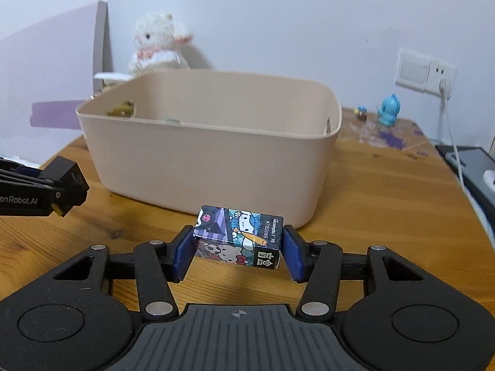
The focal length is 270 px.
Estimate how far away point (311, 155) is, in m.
0.212
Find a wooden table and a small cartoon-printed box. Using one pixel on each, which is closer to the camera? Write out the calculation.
Wooden table: pixel (382, 191), depth ≈ 34.4 cm
Small cartoon-printed box: pixel (239, 237), depth ≈ 12.9 cm
Compare the depths: 12.9 < 34.4
Answer: small cartoon-printed box
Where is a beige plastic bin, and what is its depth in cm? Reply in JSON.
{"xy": [205, 166], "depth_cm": 23.8}
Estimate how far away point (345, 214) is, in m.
0.308
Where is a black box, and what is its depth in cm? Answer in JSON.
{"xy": [65, 177], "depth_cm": 18.5}
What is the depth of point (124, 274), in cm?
8.5
